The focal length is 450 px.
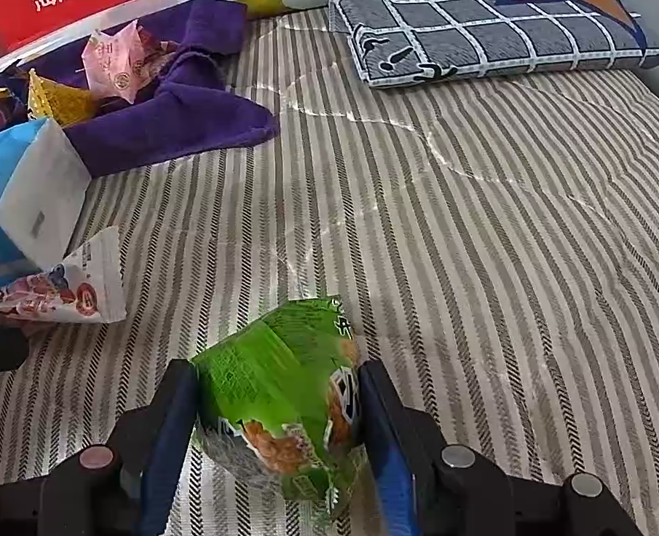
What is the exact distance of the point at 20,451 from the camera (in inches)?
5.60

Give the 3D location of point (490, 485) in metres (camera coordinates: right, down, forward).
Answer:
(0.030, 0.038, 0.070)

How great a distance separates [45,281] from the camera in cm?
16.4

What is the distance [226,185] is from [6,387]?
15.2cm

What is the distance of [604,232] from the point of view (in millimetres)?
181

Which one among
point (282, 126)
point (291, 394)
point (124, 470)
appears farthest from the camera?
point (282, 126)

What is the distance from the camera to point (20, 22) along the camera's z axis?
1.215ft

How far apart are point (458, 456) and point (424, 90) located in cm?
23.7

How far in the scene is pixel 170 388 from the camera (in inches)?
3.86

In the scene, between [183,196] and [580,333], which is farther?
[183,196]

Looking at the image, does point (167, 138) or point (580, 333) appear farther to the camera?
point (167, 138)

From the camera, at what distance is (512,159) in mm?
215

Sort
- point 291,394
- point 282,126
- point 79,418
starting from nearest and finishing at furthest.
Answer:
point 291,394 < point 79,418 < point 282,126

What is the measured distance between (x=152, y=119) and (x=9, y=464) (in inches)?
7.63

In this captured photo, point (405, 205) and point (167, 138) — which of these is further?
point (167, 138)

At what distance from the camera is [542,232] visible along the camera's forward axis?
18.4 centimetres

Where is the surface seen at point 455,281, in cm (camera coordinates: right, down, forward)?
(5.0, 0.6, 17.3)

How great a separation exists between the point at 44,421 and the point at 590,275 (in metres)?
0.234

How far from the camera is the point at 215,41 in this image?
0.305m

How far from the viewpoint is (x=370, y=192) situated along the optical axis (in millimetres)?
211

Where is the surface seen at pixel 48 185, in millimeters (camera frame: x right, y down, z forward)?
(-147, -43, 200)

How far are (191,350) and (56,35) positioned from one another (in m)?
0.405

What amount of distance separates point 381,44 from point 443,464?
0.244 metres
